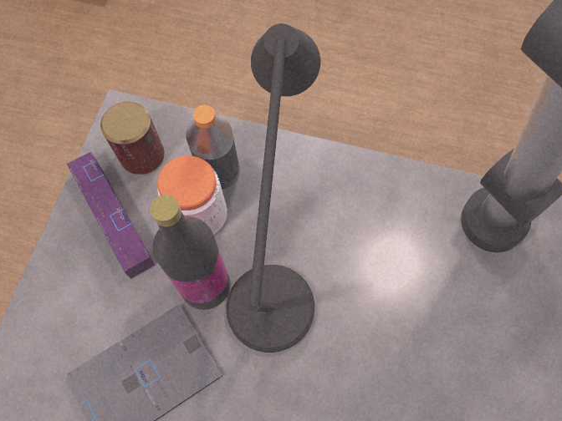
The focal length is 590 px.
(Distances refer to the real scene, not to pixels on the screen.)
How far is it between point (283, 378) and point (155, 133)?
1.389 ft

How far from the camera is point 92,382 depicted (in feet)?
2.773

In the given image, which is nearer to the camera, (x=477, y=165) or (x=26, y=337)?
(x=26, y=337)

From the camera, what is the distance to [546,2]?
1.934 metres

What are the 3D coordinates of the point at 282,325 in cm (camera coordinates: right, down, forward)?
(0.2, 16.8, 86.0)

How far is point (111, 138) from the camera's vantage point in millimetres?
884

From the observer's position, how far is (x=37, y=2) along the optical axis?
1972 mm

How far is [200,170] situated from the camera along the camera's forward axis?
0.842m

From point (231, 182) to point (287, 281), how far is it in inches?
7.60

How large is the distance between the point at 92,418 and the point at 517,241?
66.9 centimetres

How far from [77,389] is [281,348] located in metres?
0.290

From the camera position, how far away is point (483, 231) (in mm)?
890

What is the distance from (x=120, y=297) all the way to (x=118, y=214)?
0.127 meters

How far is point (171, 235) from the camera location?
664mm

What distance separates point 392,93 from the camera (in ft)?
5.918

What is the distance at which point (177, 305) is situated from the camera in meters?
0.886

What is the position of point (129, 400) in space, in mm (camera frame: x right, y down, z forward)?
(-211, 265, 834)

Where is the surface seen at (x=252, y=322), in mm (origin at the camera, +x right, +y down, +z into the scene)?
(-41, 163, 863)

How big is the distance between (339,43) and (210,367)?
1317 millimetres
